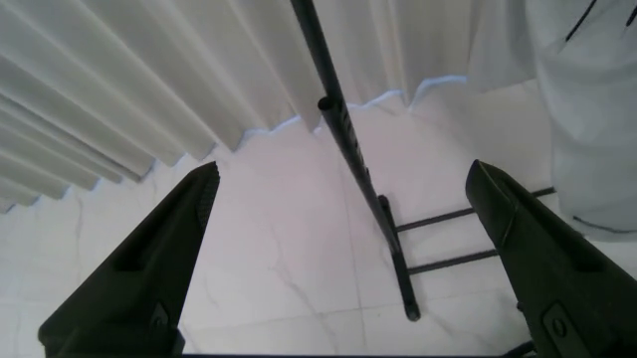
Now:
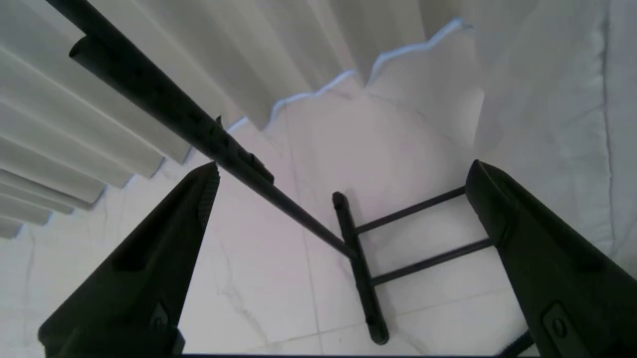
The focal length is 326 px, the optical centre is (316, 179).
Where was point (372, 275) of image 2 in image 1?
[408, 266]
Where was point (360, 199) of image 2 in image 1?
[401, 203]
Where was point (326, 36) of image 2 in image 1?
[384, 59]
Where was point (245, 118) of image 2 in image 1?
[298, 117]
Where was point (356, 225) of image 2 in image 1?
[396, 224]
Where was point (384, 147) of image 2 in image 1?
[424, 161]
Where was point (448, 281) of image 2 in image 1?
[472, 277]
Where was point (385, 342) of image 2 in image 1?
[417, 320]
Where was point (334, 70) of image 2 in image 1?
[383, 87]
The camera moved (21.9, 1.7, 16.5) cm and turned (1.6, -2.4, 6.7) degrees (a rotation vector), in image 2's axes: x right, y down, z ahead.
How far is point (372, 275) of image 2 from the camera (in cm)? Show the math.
Match in image 1: (408, 266)
Lens distortion: small
With the camera's turn undone = (408, 266) rotated by (-1.6, 2.4, -6.7) degrees = (434, 265)
Shift in x = 434 − 372 = 62 px
Pixels from centre = 434 − 316 = 118 px
Depth = (focal length × move right − pixels from centre × move ahead) ÷ shift = (326 × 21.9 − 118 × 16.5) ÷ 62 = (7139.4 − 1947) ÷ 62 = 5192.4 ÷ 62 = 83.7 cm
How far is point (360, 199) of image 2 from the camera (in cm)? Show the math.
Match in image 1: (401, 203)
Lens distortion: small
With the camera's turn undone = (401, 203) rotated by (-1.6, 2.4, -6.7) degrees = (419, 201)
Shift in x = 419 − 360 = 59 px
Pixels from centre = 419 − 316 = 103 px
Depth = (focal length × move right − pixels from centre × move ahead) ÷ shift = (326 × 21.9 − 103 × 16.5) ÷ 59 = (7139.4 − 1699.5) ÷ 59 = 5439.9 ÷ 59 = 92.2 cm
